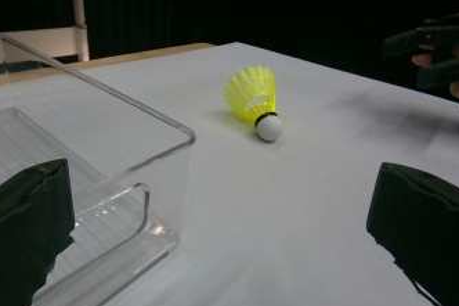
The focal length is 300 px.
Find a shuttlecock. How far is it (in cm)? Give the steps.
Location: (249, 87)
Opposite edges: (246, 68), (257, 134)
Span in the image = √((257 − 246)² + (134 − 68)²) = 67 px
True span ≈ 7.7 cm
Distance = focal length × true span ÷ span in the image = 300 × 7.7 ÷ 67 = 34.5 cm
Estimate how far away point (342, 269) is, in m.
0.192
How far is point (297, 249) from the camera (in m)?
0.202
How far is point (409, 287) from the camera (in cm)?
18.5
